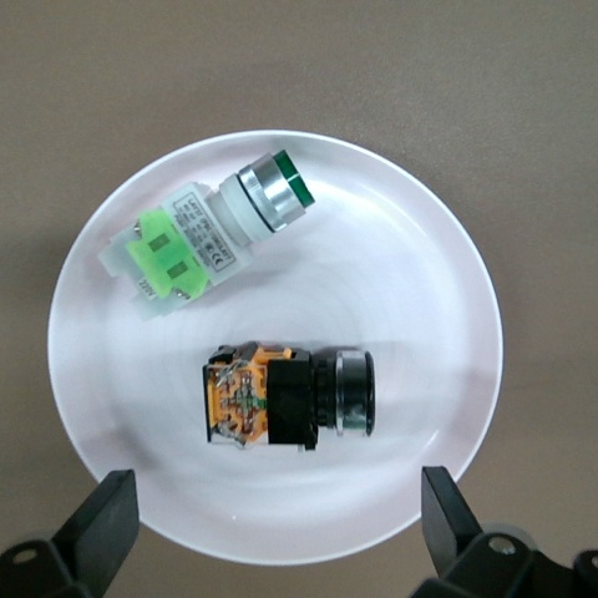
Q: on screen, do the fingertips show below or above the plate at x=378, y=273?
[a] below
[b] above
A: a
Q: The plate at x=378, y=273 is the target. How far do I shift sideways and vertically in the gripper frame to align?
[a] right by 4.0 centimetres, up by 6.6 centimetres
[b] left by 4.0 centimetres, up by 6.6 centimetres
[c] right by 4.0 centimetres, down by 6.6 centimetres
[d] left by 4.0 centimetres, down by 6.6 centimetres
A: a
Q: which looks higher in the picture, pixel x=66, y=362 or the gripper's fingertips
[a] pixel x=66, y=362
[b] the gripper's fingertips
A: a
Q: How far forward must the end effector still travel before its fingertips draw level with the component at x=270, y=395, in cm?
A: 2.6 centimetres
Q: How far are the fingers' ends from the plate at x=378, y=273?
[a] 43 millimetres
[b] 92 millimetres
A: b
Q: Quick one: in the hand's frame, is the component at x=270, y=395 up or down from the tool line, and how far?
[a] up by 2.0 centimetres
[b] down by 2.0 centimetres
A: a
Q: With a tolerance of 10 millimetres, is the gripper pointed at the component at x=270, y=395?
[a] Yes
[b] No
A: b
